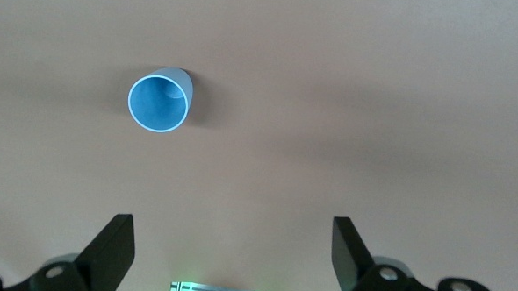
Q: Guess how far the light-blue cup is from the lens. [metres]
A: 0.522 m
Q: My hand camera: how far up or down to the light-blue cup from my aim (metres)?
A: up 0.021 m
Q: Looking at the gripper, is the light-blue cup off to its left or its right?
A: left
